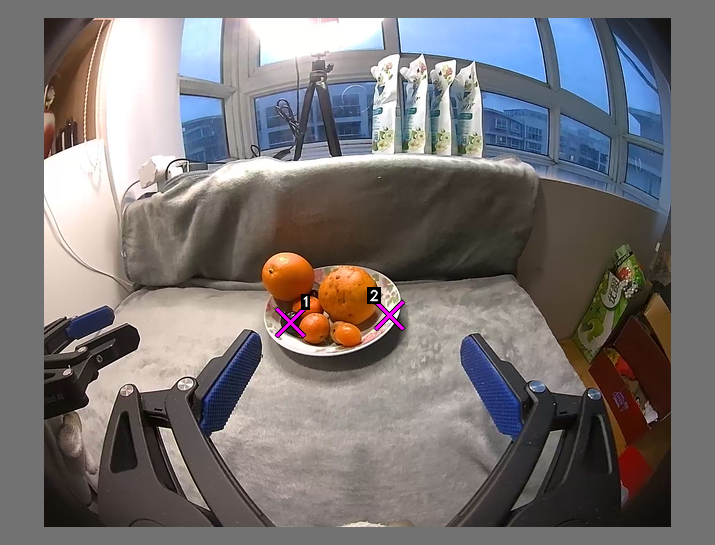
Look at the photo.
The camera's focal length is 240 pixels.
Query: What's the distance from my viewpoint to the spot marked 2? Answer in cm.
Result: 28.7 centimeters
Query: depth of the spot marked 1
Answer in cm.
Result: 27.5 centimeters
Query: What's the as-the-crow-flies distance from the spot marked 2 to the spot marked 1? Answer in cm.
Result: 11.8 centimeters
